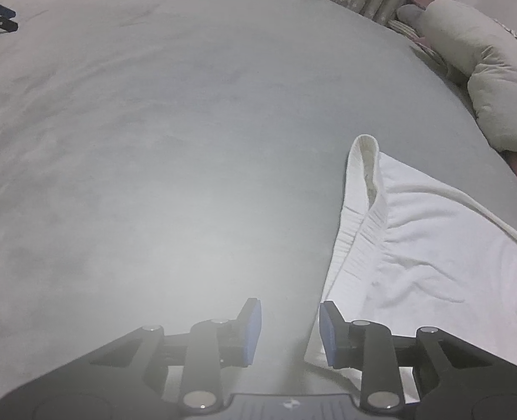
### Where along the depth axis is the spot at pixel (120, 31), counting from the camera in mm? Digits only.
367

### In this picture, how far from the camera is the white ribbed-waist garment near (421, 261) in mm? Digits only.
243

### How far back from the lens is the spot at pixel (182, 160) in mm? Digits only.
235

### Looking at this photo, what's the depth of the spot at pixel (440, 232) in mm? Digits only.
284

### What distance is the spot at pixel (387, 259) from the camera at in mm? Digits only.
230

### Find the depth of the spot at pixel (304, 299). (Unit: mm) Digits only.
190

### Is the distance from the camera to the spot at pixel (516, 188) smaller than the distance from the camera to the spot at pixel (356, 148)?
no

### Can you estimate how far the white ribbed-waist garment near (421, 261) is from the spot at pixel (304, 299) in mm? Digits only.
125

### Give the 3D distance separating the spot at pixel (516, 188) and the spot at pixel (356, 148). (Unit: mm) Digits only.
473

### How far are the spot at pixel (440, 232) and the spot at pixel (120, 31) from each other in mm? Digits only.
487

